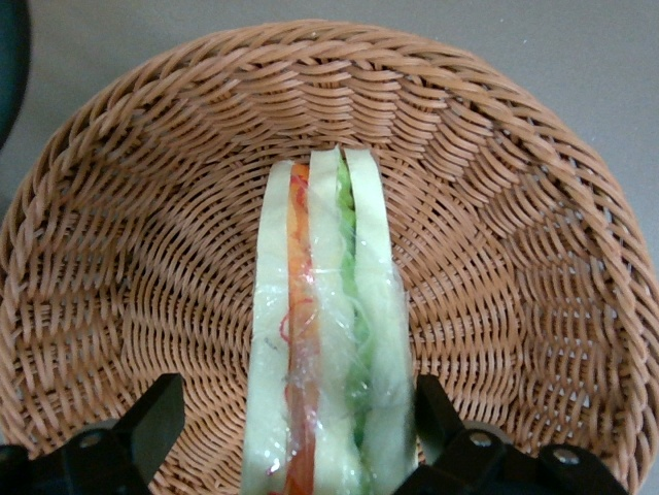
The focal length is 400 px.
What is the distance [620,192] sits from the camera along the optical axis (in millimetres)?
147

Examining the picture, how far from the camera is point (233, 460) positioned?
0.227 m

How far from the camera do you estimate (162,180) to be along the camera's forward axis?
19.9 centimetres

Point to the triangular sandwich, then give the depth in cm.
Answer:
(324, 341), 12.7 cm

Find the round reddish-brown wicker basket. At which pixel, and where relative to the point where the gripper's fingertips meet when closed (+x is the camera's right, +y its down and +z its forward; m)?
(493,206), offset (0.086, -0.074, 0.020)

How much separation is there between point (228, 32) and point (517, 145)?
11.8 centimetres

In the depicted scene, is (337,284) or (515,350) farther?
(515,350)

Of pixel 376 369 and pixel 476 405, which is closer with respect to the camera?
pixel 376 369

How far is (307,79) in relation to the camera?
6.28 inches

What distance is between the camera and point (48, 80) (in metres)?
0.212

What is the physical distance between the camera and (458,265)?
195 mm

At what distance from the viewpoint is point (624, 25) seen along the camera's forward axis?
7.44 inches

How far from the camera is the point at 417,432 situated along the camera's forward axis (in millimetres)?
138

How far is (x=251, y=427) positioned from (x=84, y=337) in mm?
134

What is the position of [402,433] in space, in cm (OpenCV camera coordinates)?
(2.3, 5.9, 13.0)

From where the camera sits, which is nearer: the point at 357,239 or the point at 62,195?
the point at 357,239

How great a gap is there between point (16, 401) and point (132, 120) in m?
0.142

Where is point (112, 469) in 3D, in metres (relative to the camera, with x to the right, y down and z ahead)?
(-0.050, 0.050, 0.091)

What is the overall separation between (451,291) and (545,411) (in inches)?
2.88
